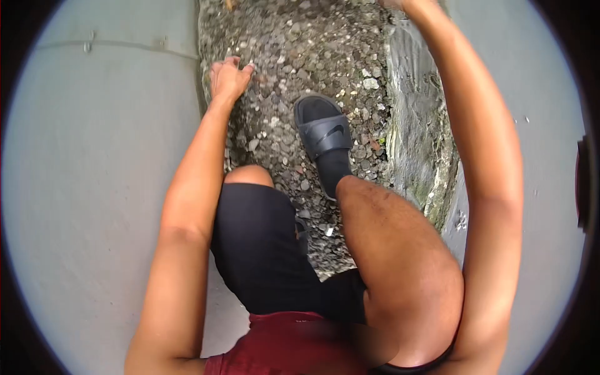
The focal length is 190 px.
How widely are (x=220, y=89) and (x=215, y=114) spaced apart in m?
0.06

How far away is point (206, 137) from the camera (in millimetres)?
258

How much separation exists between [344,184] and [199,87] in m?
0.40

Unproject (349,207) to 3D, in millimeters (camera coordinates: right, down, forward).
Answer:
(85, 37, 292)

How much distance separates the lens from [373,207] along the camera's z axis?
0.814 feet

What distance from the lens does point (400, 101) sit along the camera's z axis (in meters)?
0.38

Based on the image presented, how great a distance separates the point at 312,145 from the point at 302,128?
0.04m

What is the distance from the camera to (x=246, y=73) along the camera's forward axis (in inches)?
12.51

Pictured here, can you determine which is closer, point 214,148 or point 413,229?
point 413,229

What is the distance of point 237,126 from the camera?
0.46 m

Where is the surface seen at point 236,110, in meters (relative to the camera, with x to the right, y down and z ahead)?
(-0.151, -0.187, 0.450)

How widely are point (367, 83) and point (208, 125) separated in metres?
0.37

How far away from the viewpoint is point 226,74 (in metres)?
0.30

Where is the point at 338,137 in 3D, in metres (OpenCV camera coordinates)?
(0.095, -0.105, 0.415)

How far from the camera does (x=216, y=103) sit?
0.919 feet

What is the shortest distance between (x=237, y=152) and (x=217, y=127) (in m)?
0.22

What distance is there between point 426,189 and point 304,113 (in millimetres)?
327

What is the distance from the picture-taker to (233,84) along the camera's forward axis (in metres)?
0.29

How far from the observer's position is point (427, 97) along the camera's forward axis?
277mm
